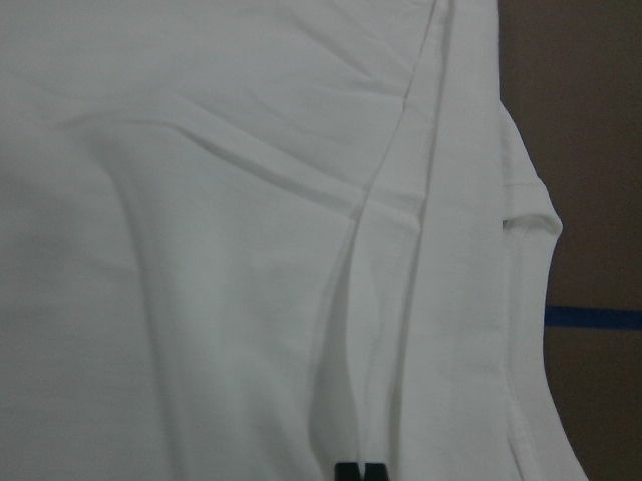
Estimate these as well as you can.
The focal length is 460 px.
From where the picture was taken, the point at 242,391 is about 0.17 m away.
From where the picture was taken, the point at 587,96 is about 0.28 m away.
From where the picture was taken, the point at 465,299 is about 0.21 m away.
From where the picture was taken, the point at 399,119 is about 0.25 m away.
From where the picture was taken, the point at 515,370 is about 0.20 m away.
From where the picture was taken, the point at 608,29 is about 0.31 m away.
